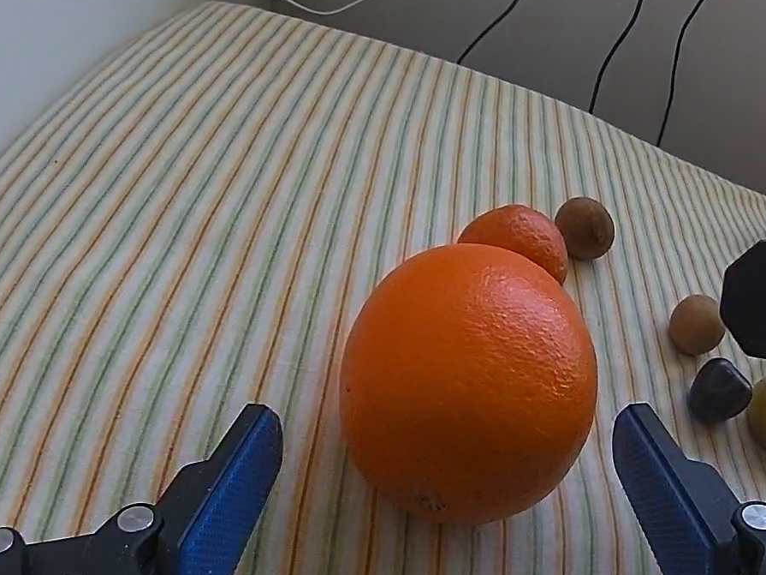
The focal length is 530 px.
The large orange @ column 469, row 383 wider than 7.5 centimeters?
A) Yes B) No
Answer:
B
Compared to the striped cloth @ column 185, row 182, is the large orange @ column 469, row 383 more to the left or to the right in this photo?
A) left B) right
Answer:
B
Toward the striped cloth @ column 185, row 182, how far does the brown fruit @ column 584, row 229 need to go in each camera direction: left/right, up/down, forward/back?
A) left 15.9 centimeters / up 1.7 centimeters / back 3.3 centimeters B) right 15.9 centimeters / up 1.7 centimeters / back 3.3 centimeters
Answer:
A
In this photo, which way must the brown fruit @ column 584, row 229 travel vertically to reach the large orange @ column 469, row 383: up or down?
A) down B) up
Answer:
A
The large orange @ column 469, row 383 stays put while the brown fruit @ column 584, row 229 is moved to it. Is that move closer to the camera or farther from the camera?
A) closer B) farther
Answer:
A
